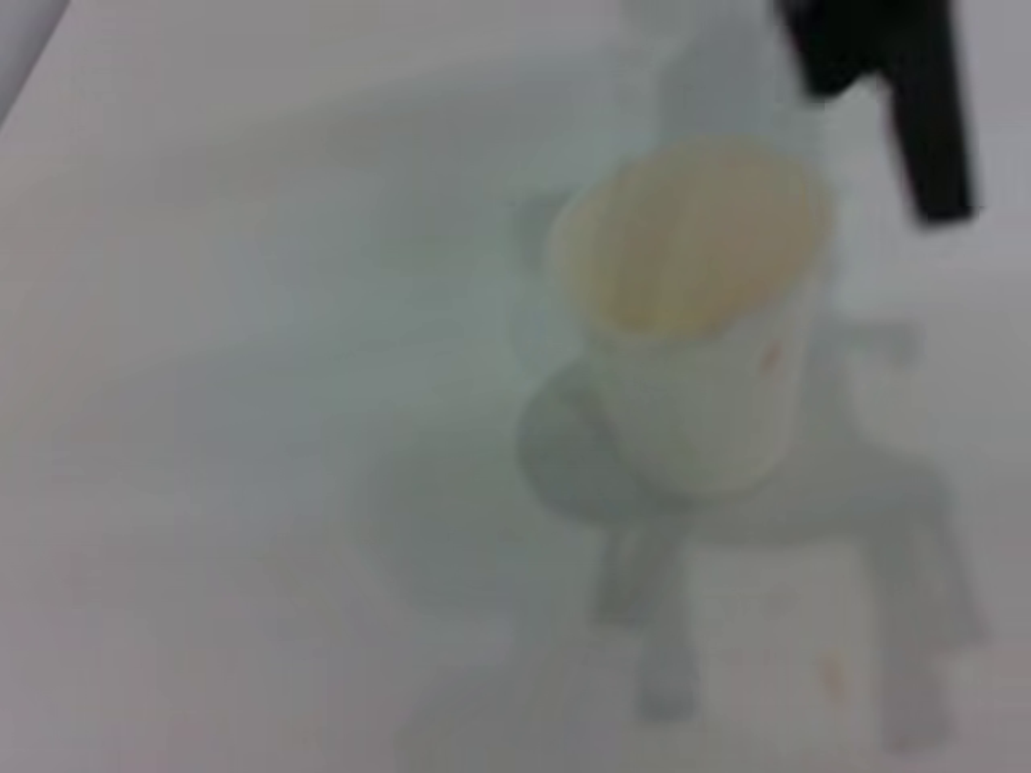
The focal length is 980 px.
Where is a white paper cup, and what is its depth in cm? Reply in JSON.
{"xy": [699, 401], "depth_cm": 24.7}
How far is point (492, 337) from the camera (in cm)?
34.9
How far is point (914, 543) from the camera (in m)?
0.26
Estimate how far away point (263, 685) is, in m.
0.28
